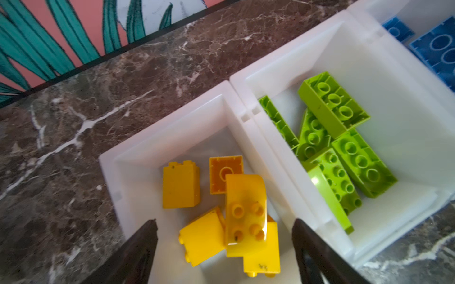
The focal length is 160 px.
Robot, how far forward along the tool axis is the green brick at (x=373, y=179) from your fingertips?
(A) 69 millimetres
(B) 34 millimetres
A
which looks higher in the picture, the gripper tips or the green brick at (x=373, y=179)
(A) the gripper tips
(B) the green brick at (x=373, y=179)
B
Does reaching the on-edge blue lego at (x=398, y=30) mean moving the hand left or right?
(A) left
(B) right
B
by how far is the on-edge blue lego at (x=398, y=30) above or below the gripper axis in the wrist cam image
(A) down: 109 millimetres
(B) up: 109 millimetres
B
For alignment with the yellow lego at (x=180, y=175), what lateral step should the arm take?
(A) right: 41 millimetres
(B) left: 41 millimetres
B
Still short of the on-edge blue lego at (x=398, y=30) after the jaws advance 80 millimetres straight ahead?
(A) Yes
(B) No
A
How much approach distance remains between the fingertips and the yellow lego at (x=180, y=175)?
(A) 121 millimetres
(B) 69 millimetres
B
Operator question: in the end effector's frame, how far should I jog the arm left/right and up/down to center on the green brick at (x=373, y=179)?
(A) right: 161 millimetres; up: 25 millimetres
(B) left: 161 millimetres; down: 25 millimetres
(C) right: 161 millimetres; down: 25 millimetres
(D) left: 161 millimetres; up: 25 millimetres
C
